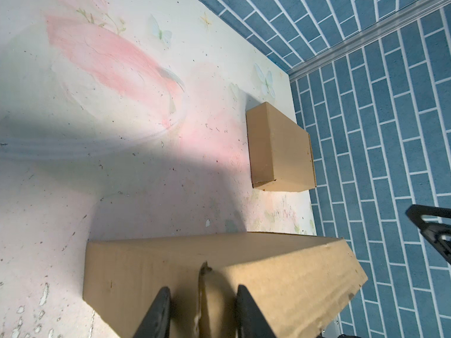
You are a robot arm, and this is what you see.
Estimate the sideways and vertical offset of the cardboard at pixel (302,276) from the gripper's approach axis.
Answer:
7.6 centimetres to the right, then 3.7 centimetres down
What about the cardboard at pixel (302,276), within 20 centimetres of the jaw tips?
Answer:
yes
